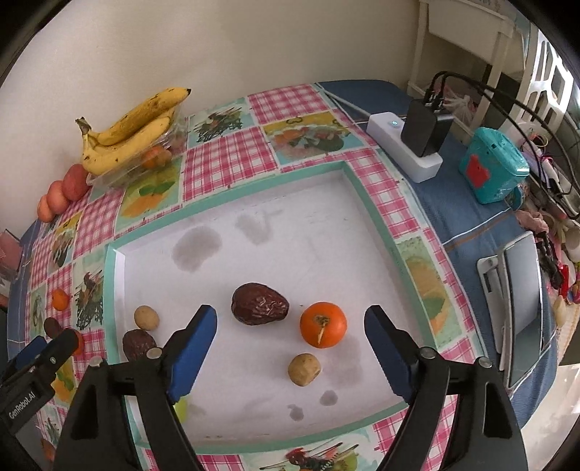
The distance from the camera to the dark avocado @ (x=139, y=344) comes out to 6 inches.
The z-distance from the camera to pixel (x=244, y=133) is 12 inches.
The estimated depth of the dark wrinkled fruit @ (x=259, y=303) from the camera is 6 inches.
In the depth comparison of pixel (x=276, y=120) and pixel (x=189, y=269), the closer one is pixel (x=189, y=269).
Taking depth into account, the dark avocado @ (x=139, y=344) and the dark wrinkled fruit @ (x=259, y=303) are 5 inches apart.
Of pixel (x=377, y=192) and pixel (x=335, y=382), the lower depth value goes to pixel (x=335, y=382).
The distance of pixel (x=189, y=269) from pixel (x=244, y=133) is about 9 inches.
Relative to the camera, pixel (x=353, y=225) sits at a depth of 8 inches.
